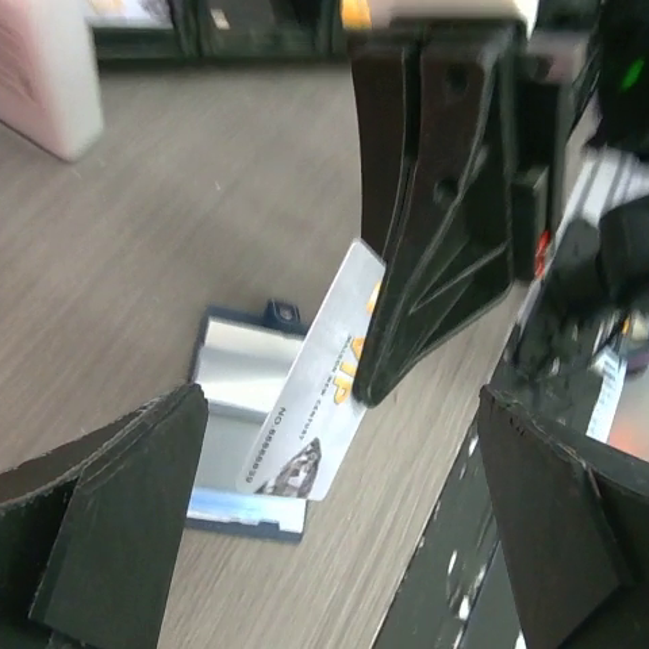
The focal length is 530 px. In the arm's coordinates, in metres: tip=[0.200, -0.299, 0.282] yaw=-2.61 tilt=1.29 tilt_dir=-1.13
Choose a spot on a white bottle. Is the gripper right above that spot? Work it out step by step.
White bottle: at (30, 47)
Going straight down, the gripper lands at: (311, 418)
Error right in the picture ~ -0.149 m
Error up in the picture ~ 0.230 m
Picture right, in the arm's axes = (cos(yaw), sin(yaw)) = (cos(-2.61), sin(-2.61)) = (-0.862, -0.507)
Picture up, in the arm's axes = (-sin(yaw), cos(yaw)) = (0.507, -0.862)
Move = error right * picture right + error up * picture up = -0.149 * (-0.862, -0.507) + 0.230 * (0.507, -0.862) = (0.245, -0.123) m
Target = tip + move = (0.200, -0.299) + (0.245, -0.123) = (0.445, -0.422) m
Distance to move = sqrt(0.245**2 + (-0.123)**2) = 0.274 m
Lined up (within 0.02 m)? 0.274 >= 0.02, so no
